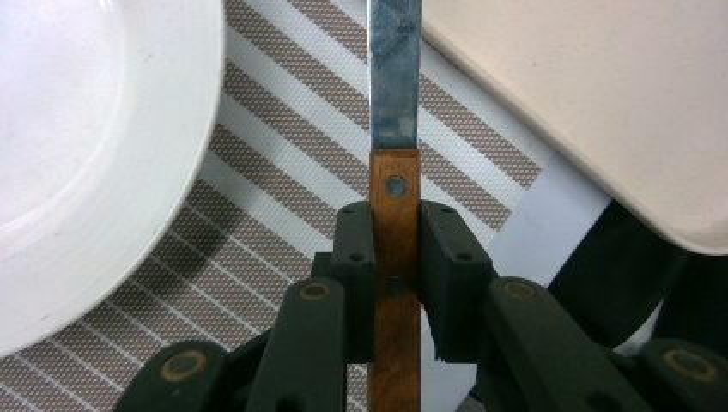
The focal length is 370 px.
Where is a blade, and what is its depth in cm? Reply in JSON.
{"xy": [402, 71], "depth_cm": 8.7}
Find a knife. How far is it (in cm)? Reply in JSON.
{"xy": [397, 383], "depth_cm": 9.3}
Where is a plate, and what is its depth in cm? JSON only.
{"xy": [112, 64], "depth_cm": 14.5}
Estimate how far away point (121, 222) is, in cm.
12.7
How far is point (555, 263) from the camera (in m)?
0.166
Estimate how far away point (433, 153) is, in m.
0.161
